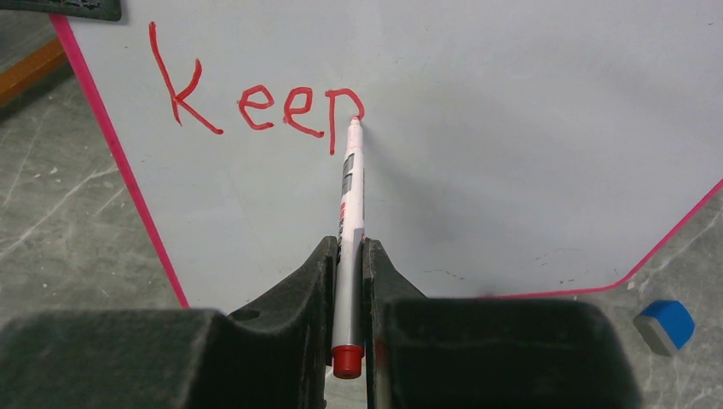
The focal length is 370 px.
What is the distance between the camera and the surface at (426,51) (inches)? Looks like 7.1 inches.
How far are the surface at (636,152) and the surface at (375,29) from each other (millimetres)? 202 millimetres or so.
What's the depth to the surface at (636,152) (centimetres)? Maybe 25.0 centimetres.
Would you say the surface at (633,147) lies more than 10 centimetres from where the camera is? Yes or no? yes
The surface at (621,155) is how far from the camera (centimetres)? 25.0 centimetres from the camera.
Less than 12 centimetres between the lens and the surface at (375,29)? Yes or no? no
